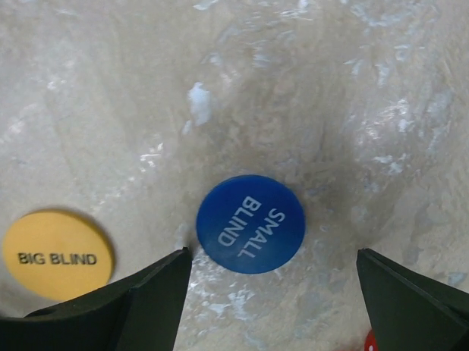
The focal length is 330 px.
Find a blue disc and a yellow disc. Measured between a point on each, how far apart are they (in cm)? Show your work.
Blue disc: at (252, 226), depth ≈ 14.5 cm
Yellow disc: at (57, 249), depth ≈ 14.9 cm
Gap across the image ≈ 9.0 cm
Depth gap = 14.9 − 14.5 = 0.4 cm
Straight-line distance = √(gap across the image² + depth gap²) = √(9.0² + 0.4²) = 9.0 cm
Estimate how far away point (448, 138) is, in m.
0.141
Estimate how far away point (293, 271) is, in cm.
16.1
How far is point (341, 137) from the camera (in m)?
0.139
